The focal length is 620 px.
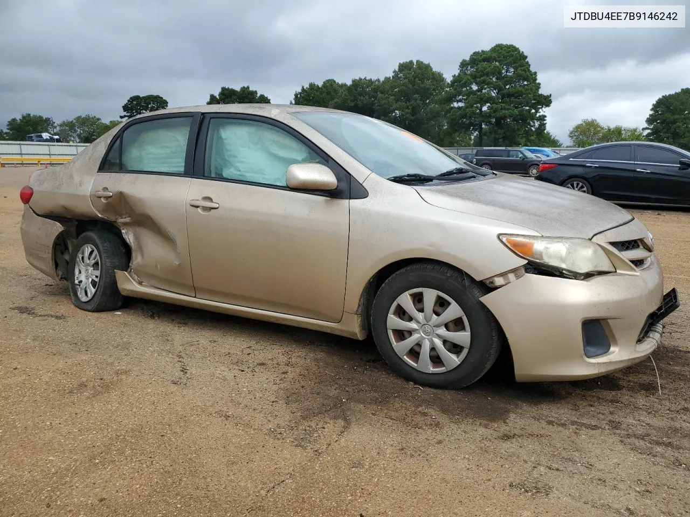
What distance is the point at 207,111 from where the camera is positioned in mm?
4371

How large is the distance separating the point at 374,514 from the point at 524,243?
1.50 m

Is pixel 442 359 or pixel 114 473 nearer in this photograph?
pixel 114 473

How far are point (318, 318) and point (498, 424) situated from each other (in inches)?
50.0

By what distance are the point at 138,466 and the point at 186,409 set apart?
1.85 feet

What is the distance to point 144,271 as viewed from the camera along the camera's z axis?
4.52 m

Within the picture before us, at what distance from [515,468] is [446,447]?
0.32m

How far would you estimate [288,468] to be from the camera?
2576mm

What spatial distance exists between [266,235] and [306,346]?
831 mm

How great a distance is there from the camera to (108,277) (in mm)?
4727

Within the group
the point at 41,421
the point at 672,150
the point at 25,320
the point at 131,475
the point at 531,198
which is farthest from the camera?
the point at 672,150

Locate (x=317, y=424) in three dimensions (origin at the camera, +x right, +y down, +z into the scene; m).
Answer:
(-0.13, 0.79, 2.97)

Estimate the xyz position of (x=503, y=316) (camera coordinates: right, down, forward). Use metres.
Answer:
(0.79, 0.29, 3.11)

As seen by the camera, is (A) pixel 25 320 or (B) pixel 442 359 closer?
(B) pixel 442 359

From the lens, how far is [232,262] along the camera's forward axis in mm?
3990

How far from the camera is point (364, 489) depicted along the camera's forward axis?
243 centimetres

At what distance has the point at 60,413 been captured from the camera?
3078mm

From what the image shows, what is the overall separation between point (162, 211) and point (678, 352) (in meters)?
3.54

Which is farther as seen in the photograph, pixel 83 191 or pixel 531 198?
pixel 83 191

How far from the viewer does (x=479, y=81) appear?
66938mm

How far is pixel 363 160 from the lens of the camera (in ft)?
12.3

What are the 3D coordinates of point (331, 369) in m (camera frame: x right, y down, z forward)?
(-0.08, 0.66, 3.72)

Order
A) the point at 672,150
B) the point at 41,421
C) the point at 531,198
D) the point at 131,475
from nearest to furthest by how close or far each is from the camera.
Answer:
the point at 131,475 → the point at 41,421 → the point at 531,198 → the point at 672,150
